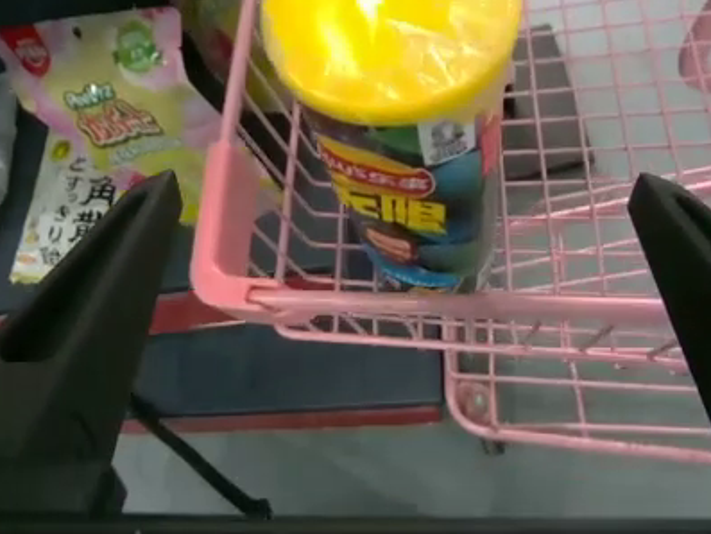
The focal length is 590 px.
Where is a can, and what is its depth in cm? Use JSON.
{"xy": [396, 86], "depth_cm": 14.1}
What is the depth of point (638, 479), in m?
0.792
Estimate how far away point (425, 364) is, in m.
0.803
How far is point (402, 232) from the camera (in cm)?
23.0
